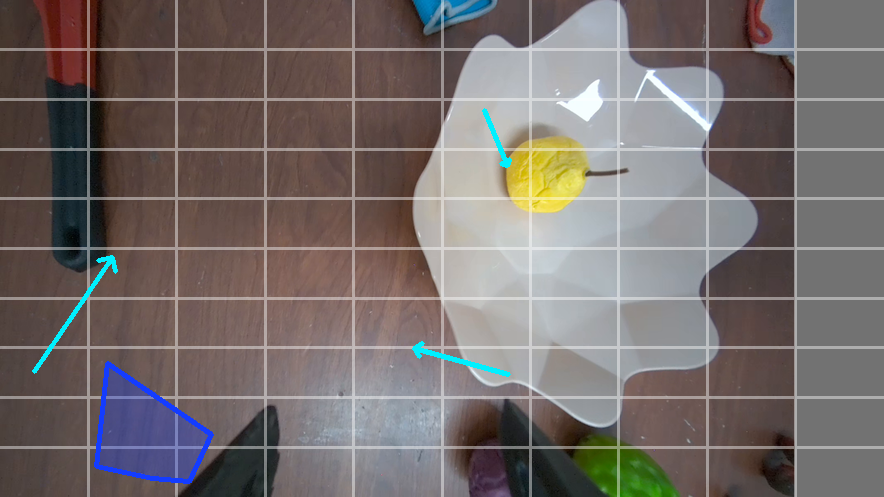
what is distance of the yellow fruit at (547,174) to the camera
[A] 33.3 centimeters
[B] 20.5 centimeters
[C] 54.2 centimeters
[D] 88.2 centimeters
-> B
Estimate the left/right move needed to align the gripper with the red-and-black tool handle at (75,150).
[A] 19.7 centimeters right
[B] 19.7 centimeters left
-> B
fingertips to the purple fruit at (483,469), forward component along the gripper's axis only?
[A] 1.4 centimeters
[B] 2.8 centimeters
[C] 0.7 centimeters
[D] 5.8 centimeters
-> D
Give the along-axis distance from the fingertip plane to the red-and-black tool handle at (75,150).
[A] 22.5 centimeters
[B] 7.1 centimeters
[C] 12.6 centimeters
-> C
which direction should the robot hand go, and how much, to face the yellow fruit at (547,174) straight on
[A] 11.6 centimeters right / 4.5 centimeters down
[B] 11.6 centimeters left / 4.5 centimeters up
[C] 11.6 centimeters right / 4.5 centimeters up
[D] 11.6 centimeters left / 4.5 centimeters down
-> C
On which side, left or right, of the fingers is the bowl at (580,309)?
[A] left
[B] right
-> B
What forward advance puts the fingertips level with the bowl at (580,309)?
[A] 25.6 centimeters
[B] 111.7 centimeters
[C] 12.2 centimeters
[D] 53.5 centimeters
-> C
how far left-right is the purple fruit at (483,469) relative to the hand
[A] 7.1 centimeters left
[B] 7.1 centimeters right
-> B
